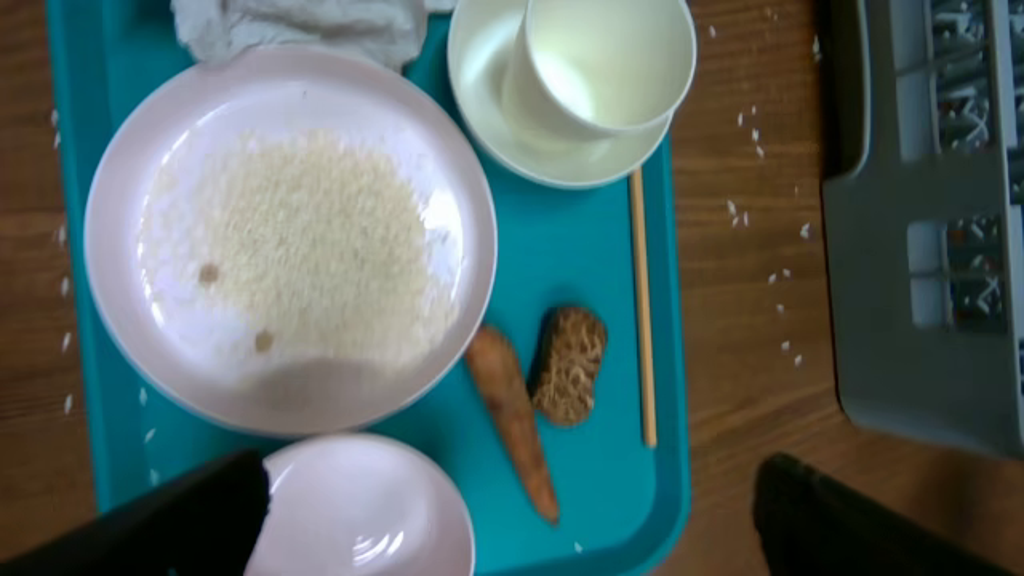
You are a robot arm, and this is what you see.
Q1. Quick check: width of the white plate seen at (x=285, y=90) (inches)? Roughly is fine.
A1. approximately 7 inches

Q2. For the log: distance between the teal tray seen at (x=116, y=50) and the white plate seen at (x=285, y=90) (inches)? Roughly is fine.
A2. approximately 3 inches

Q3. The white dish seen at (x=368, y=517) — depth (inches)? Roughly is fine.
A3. approximately 11 inches

